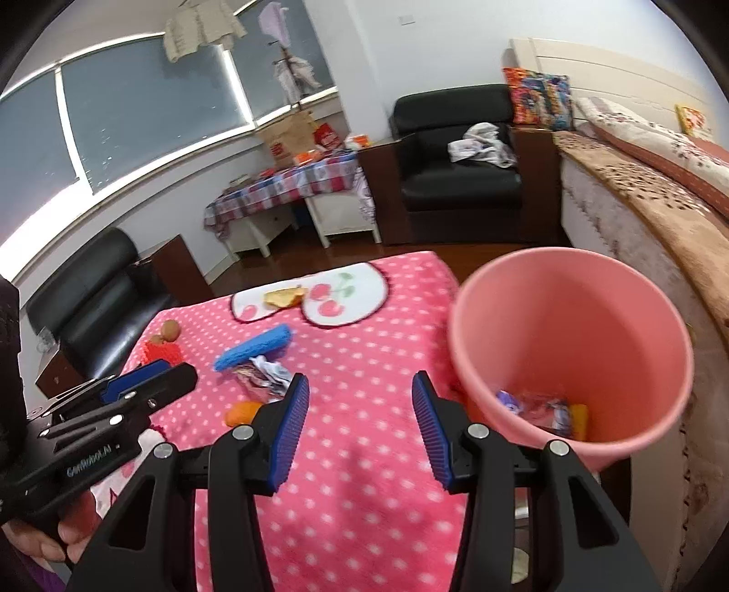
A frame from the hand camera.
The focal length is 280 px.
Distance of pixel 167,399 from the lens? 12 cm
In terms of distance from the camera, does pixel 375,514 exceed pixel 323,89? No
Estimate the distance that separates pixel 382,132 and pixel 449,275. 164 cm
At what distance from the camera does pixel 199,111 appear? 150 cm
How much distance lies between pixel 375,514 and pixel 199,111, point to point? 251 cm
